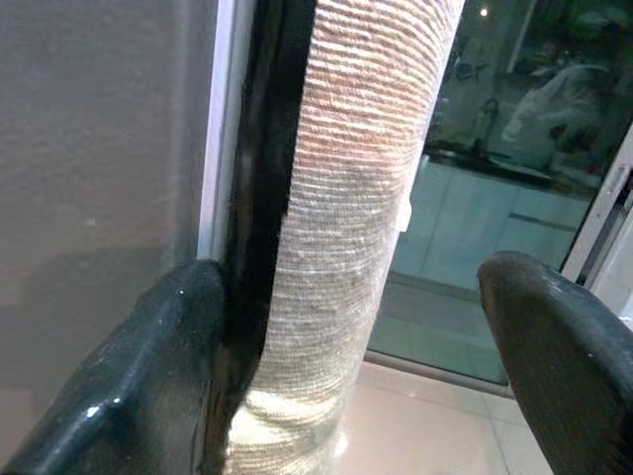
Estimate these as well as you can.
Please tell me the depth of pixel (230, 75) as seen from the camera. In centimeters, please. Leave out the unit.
7.6

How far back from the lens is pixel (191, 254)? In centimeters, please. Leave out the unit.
9.5

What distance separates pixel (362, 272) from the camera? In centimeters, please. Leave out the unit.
9.7

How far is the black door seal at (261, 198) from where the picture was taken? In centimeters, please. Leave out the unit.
7.9

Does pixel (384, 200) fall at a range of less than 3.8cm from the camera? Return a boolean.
False

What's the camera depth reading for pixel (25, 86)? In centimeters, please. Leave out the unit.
8.0

